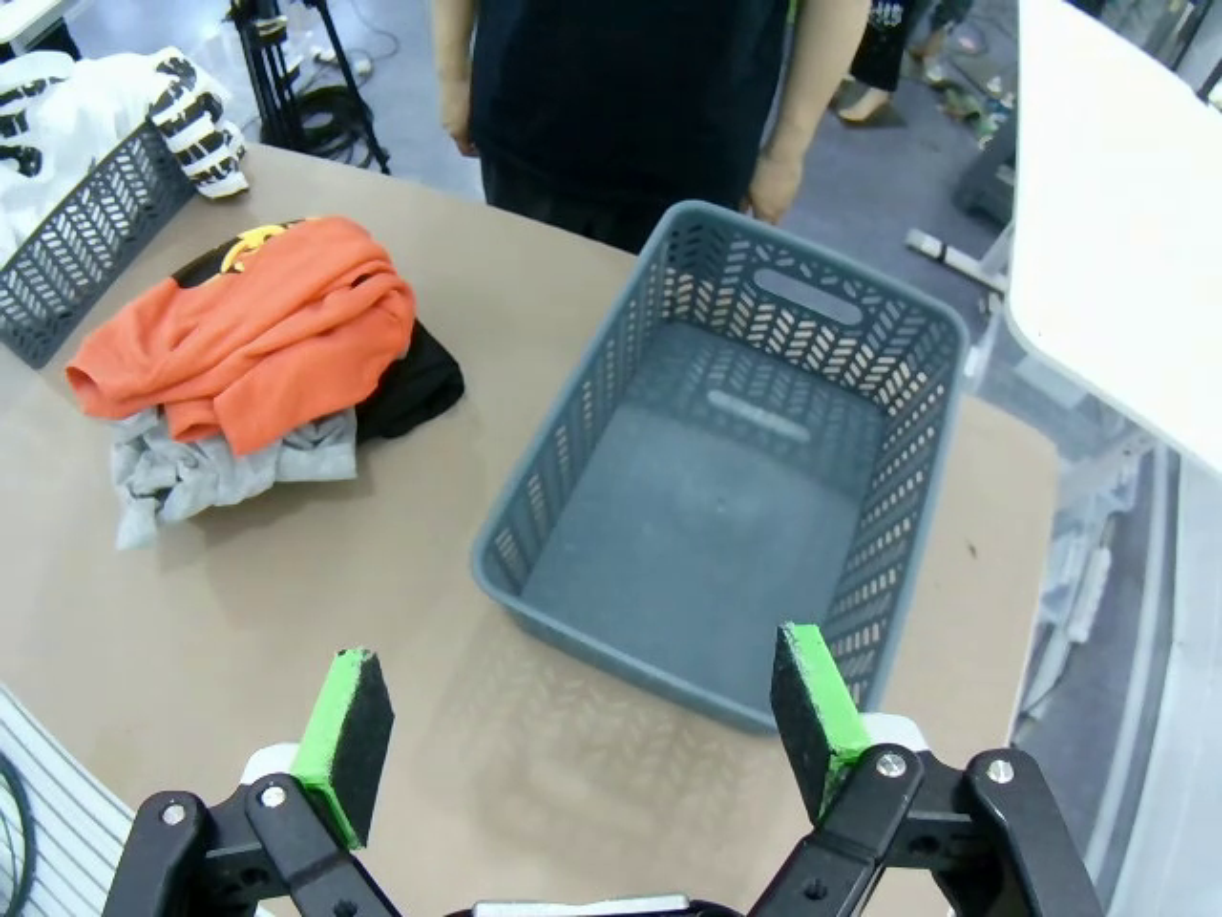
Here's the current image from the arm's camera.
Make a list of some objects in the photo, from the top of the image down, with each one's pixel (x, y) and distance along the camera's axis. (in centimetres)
- black tripod: [260, 25], 109.3 cm
- black garment: [877, 62], 186.0 cm
- black garment: [655, 102], 61.4 cm
- black garment: [627, 224], 77.1 cm
- gray plastic basket: [71, 260], 49.5 cm
- white table: [1116, 264], 66.4 cm
- orange sweatshirt: [304, 323], 41.6 cm
- black garment: [422, 384], 48.7 cm
- gray plastic basket: [753, 440], 51.8 cm
- gray cloth: [159, 480], 38.9 cm

